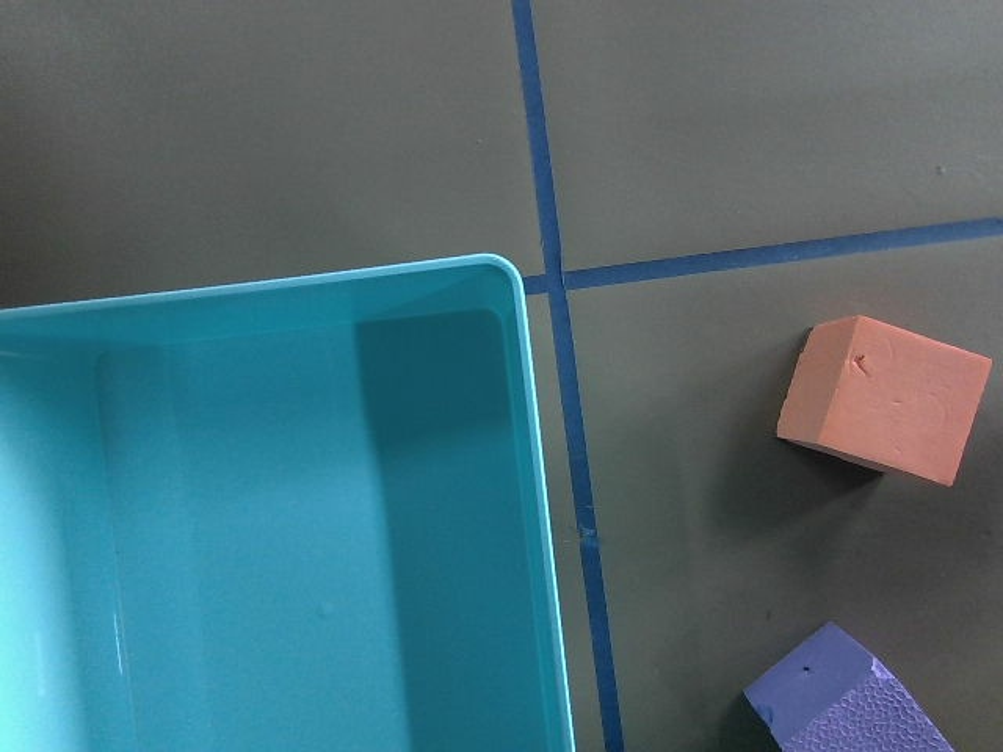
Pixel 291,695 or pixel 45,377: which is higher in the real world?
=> The one that's higher is pixel 45,377.
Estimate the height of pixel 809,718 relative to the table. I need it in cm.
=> Pixel 809,718 is 5.4 cm above the table.
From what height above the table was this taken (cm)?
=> The camera is 38.8 cm above the table.
